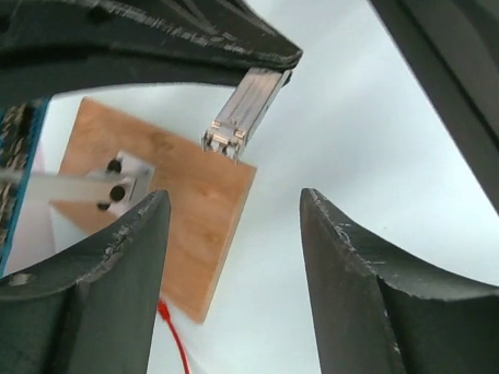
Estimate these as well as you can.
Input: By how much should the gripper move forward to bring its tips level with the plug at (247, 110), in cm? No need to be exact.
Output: 3cm
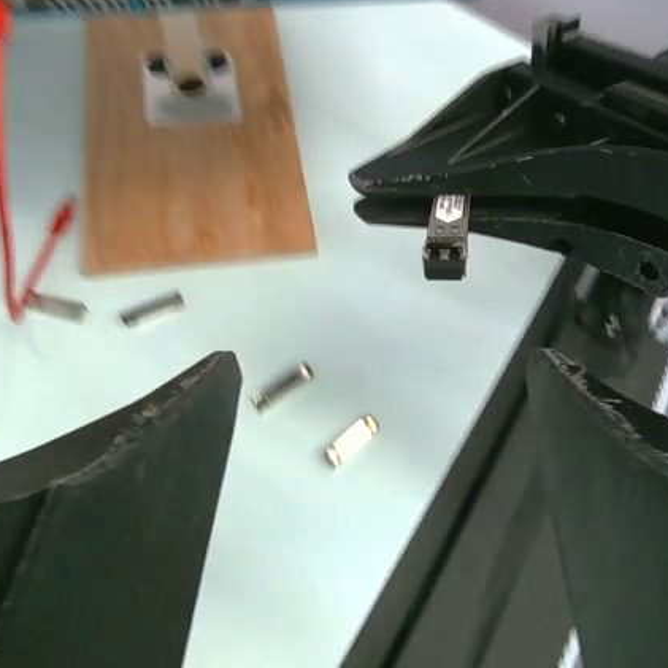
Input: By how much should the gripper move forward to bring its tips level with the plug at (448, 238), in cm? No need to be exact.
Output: 6cm
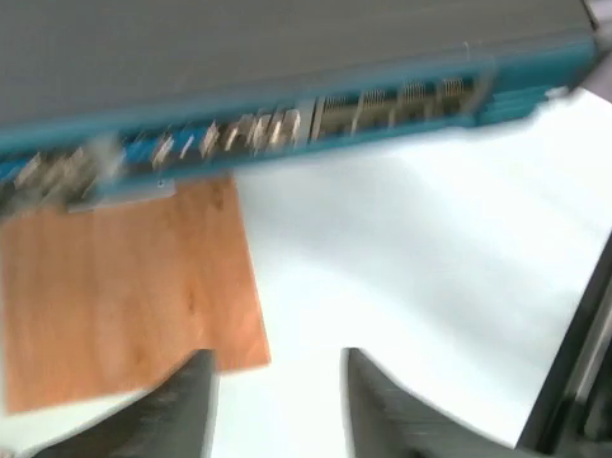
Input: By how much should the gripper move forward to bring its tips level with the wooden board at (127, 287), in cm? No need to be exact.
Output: 21cm
